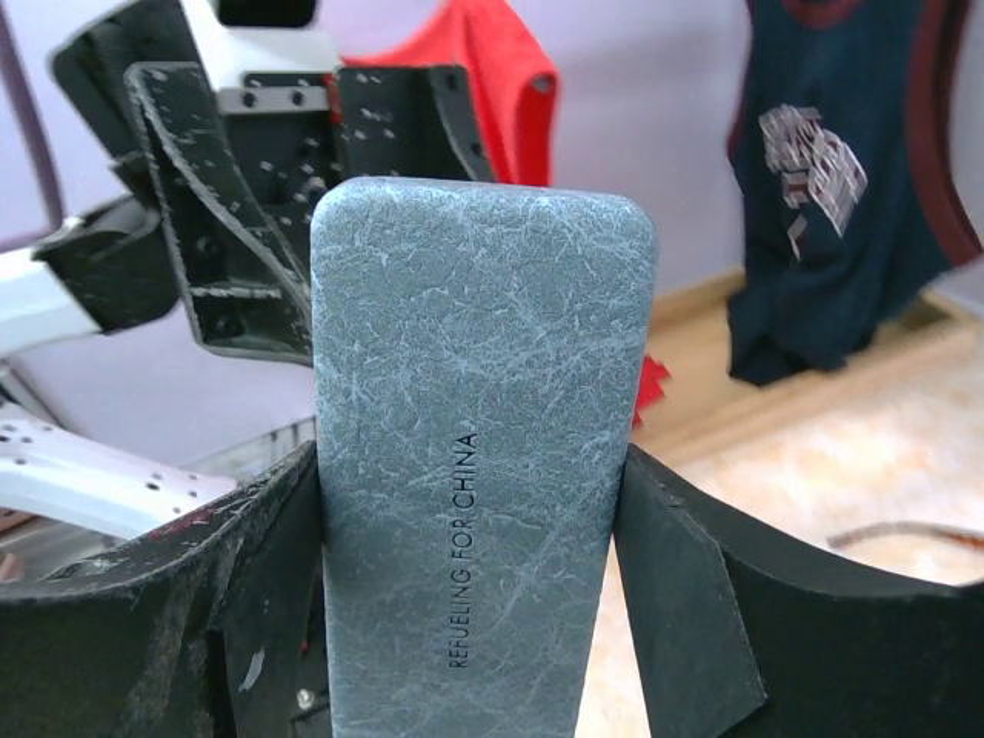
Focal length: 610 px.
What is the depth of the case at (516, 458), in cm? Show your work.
True span ~ 6.1 cm
Endpoints: (319, 458), (624, 458)
Span in pixels = 624 - 319 = 305 px
Depth = focal length * true span / span in pixels = 610 * 6.1 / 305 = 12.2 cm
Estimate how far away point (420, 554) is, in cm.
12.6
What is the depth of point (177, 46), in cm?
26.4
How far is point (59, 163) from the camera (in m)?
0.604
